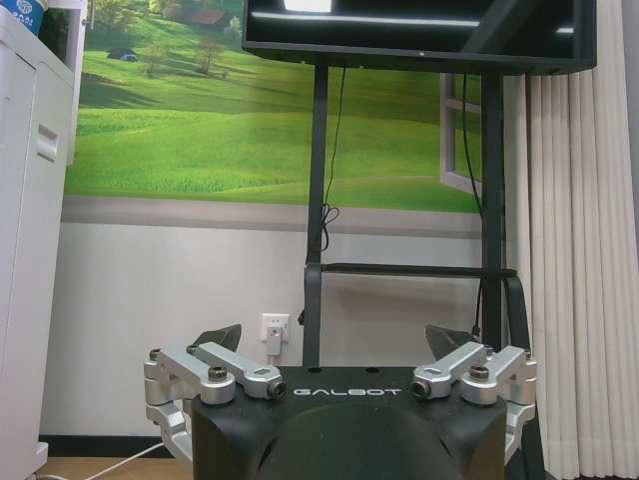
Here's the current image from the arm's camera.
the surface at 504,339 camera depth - 43.8 inches
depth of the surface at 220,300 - 47.3 inches
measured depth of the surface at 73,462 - 43.0 inches
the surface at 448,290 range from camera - 49.0 inches
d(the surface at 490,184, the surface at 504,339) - 17.6 inches
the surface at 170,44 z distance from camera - 49.3 inches
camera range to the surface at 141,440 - 45.1 inches
